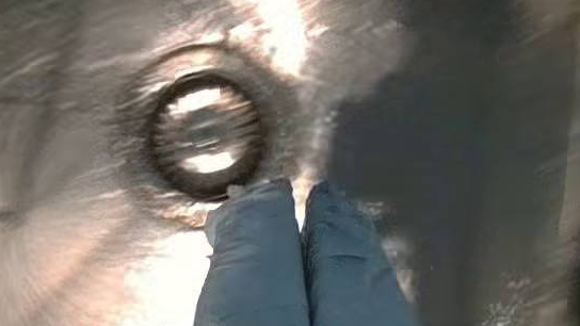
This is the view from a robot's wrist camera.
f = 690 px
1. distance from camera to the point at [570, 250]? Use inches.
Maybe 17.3 inches.
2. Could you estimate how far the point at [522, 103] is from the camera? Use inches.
Roughly 17.8 inches.
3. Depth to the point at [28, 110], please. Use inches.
About 18.5 inches.
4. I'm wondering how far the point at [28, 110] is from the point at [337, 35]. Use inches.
Around 8.5 inches, point to point.
